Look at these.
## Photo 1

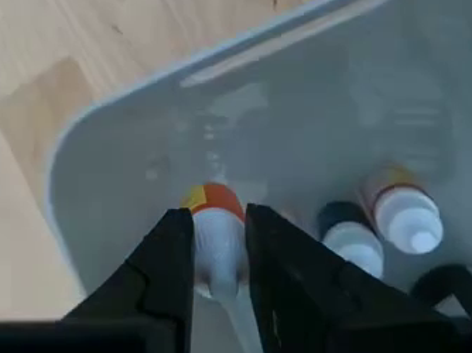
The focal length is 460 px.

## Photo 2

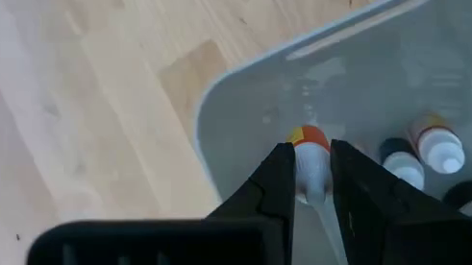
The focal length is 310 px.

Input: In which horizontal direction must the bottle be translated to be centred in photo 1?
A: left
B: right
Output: A
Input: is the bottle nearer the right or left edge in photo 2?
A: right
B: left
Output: A
